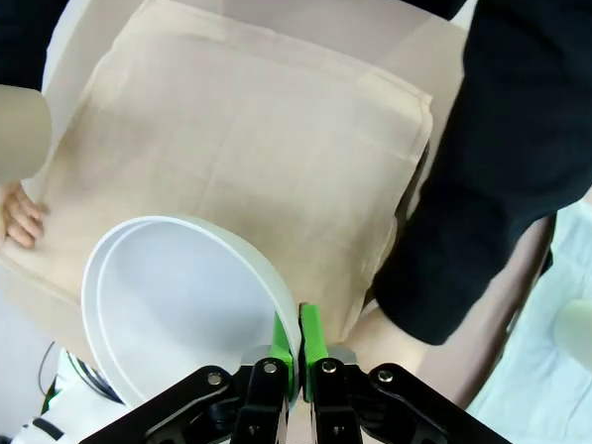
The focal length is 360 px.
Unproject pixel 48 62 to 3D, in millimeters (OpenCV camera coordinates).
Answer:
(-376, -246, 420)

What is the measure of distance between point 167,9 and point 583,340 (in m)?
0.64

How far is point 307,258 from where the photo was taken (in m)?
0.38

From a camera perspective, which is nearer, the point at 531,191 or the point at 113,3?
the point at 531,191

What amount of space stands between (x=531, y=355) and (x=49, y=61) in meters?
0.78

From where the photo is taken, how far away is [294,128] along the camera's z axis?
383 mm

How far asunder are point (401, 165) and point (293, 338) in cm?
28.5

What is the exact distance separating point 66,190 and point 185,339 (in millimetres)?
356

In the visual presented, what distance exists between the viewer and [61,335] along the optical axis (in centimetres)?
42.8

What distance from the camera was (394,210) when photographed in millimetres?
370

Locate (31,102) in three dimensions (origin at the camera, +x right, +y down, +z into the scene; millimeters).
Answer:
(-176, -81, 186)

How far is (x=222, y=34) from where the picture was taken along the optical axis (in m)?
0.39

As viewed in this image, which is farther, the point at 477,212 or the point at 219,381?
the point at 477,212

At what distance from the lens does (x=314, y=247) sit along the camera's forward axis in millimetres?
382

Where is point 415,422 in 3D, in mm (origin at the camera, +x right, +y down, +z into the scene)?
(34, 56, 86)

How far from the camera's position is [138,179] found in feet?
1.32

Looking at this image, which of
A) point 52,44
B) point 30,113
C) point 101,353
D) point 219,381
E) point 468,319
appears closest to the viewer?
point 219,381

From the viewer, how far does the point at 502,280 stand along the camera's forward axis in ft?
1.21

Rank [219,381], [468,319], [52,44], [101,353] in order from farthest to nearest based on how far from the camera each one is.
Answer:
1. [52,44]
2. [468,319]
3. [101,353]
4. [219,381]

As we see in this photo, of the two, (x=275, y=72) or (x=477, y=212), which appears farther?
(x=275, y=72)

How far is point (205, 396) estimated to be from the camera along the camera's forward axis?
92 mm

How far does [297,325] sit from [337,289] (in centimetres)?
25.6

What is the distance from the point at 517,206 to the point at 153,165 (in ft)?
1.22
